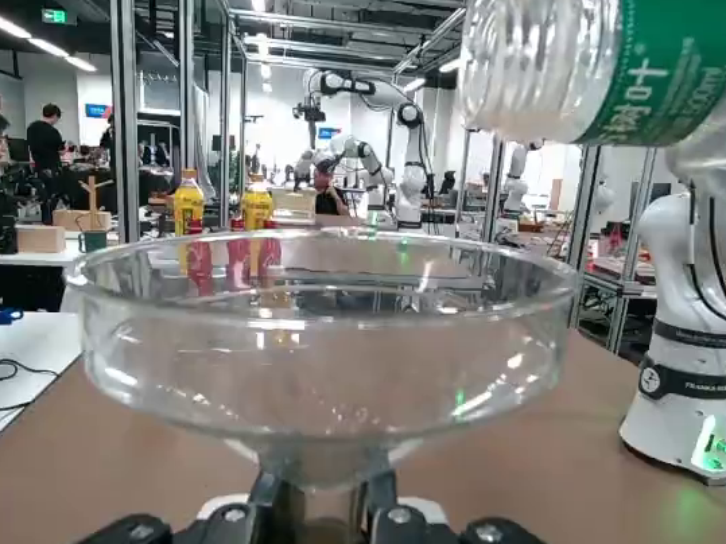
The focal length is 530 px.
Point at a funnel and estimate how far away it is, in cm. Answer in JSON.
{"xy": [323, 349], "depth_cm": 9.1}
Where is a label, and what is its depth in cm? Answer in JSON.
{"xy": [683, 19], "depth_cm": 17.9}
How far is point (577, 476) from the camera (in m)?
0.71
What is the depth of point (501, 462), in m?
0.74
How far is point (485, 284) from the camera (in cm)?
17.6
